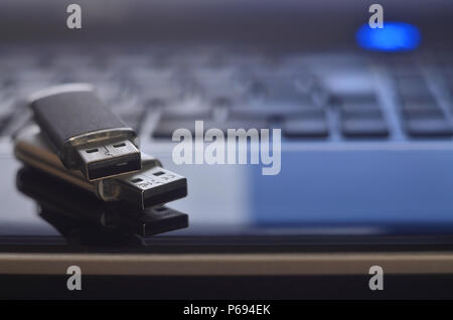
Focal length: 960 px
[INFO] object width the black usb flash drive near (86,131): 1.6 centimeters
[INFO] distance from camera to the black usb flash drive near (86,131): 21.6 centimeters
